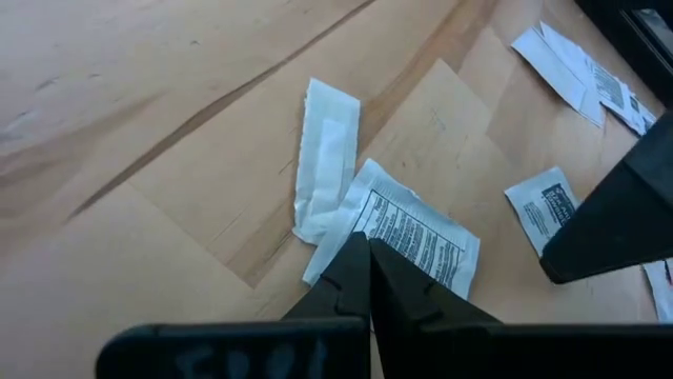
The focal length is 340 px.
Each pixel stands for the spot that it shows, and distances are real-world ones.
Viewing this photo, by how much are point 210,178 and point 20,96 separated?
43 millimetres

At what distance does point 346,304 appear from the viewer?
64 mm

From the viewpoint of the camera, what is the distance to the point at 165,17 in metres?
0.096

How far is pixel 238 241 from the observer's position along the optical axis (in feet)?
0.282

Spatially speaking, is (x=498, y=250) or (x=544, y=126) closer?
(x=498, y=250)

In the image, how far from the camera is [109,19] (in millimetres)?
87

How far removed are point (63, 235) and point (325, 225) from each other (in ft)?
0.201

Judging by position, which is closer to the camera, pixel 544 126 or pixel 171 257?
pixel 171 257

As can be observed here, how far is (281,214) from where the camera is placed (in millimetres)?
94

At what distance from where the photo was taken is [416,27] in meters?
0.157

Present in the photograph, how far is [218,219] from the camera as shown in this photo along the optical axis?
8.5 cm

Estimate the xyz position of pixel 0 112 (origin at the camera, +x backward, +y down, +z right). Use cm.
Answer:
(-7.1, -1.7, -7.1)

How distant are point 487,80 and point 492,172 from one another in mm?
54

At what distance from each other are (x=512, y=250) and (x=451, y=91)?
0.244 feet

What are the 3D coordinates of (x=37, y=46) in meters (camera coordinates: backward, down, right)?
(-0.078, -0.034, -0.070)

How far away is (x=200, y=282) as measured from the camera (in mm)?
79

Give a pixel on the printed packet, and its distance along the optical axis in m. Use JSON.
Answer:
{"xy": [415, 237], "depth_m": 0.117}

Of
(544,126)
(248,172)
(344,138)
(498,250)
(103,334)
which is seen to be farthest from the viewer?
(544,126)
